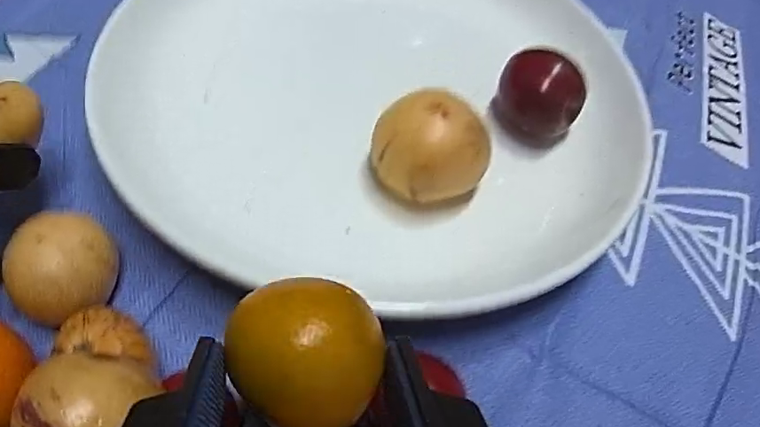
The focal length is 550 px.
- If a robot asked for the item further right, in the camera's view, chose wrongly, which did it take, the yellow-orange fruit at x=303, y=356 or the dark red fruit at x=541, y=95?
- The yellow-orange fruit.
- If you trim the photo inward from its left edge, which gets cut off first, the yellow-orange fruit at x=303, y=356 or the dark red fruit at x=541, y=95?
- The yellow-orange fruit.
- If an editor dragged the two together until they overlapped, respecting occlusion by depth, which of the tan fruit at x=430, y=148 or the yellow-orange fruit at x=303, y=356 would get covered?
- The tan fruit.
